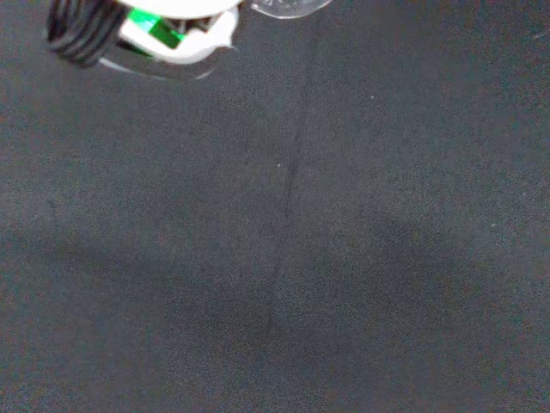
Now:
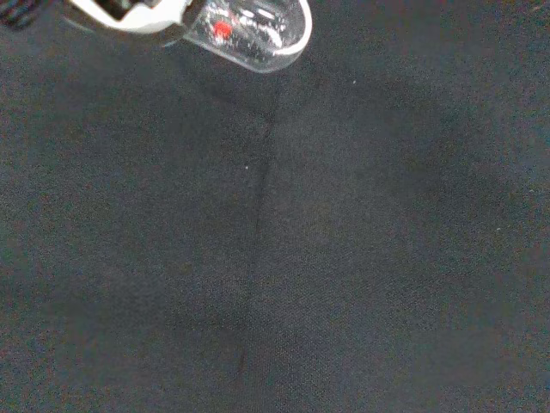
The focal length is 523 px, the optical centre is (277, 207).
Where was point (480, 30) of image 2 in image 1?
[493, 47]
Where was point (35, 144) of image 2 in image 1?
[106, 135]
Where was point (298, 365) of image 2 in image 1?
[317, 328]
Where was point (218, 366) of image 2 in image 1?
[250, 325]
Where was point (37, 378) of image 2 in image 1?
[104, 324]
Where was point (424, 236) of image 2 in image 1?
[431, 226]
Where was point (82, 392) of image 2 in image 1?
[140, 338]
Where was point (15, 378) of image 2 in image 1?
[87, 323]
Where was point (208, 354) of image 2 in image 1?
[242, 314]
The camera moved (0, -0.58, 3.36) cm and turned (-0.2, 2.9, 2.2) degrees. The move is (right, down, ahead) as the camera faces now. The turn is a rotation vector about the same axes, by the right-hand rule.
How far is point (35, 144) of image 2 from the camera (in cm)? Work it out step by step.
In image 1: (106, 135)
Lens distortion: small
With the camera's turn undone = (106, 135) rotated by (0.2, -2.9, -2.2) degrees = (73, 139)
Shift in x = 73 - 35 = 38 px
Pixels from centre = 73 - 277 = -204 px
Depth = (focal length * move right - pixels from centre * move ahead) / shift = (523 * 0 - (-204) * 3.36) / 38 = (0 - (-685.44)) / 38 = 685.44 / 38 = 18.0 cm
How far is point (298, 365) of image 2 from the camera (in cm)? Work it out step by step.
In image 1: (317, 328)
Lens distortion: small
With the camera's turn undone = (317, 328) rotated by (0.2, -2.9, -2.2) degrees = (295, 325)
Shift in y = 325 - 365 = -40 px
Pixels from centre = 325 - 207 = 118 px
Depth = (focal length * move down - pixels from centre * move ahead) / shift = (523 * (-0.58) - 118 * 3.36) / (-40) = (-303.34 - 396.48) / (-40) = -699.82 / (-40) = 17.5 cm
